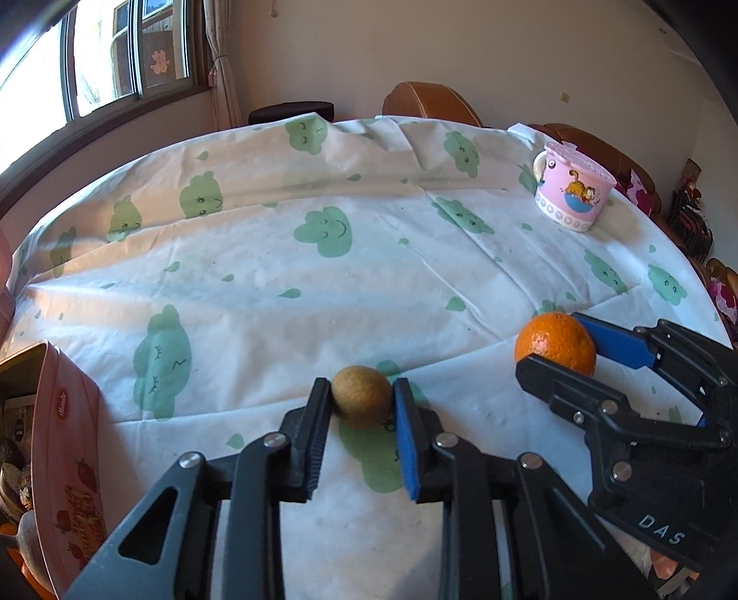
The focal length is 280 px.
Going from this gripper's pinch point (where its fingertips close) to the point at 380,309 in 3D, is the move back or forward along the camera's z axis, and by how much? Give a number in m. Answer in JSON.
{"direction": "forward", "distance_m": 0.029}

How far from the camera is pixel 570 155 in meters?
0.219

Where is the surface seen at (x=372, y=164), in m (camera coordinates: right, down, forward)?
(0.011, -0.148, 0.247)

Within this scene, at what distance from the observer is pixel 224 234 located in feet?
0.666

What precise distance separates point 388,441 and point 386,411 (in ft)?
0.058

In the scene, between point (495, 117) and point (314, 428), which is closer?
point (314, 428)

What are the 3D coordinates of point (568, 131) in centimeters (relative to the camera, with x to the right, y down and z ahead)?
(177.8, -157.3, 152.0)

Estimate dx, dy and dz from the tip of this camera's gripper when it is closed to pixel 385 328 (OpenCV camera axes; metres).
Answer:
(0.013, -0.028, 0.020)

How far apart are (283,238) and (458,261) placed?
0.129 meters

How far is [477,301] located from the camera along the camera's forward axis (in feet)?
0.545

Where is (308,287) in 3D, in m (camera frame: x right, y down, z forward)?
(-0.031, -0.017, 0.168)

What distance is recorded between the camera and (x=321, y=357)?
137mm

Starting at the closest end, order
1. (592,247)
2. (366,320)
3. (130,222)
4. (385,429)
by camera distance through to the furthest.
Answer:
(385,429) → (366,320) → (130,222) → (592,247)

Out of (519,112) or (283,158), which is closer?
(283,158)

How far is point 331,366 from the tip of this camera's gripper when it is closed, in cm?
1.8

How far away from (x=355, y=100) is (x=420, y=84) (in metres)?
1.009

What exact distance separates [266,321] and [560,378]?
14.5cm

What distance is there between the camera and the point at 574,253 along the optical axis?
0.717 feet

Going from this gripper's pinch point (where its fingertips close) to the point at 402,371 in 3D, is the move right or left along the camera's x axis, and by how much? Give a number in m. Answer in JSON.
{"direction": "right", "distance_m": 0.021}

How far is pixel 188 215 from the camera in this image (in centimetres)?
21.7

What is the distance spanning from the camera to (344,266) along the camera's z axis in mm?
182

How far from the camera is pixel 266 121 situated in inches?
56.17

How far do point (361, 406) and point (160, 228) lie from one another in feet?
0.782

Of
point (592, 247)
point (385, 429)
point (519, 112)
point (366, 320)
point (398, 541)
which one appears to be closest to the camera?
point (398, 541)

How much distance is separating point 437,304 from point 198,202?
0.228 metres

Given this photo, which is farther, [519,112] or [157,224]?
[519,112]

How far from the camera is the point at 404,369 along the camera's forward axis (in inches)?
5.34
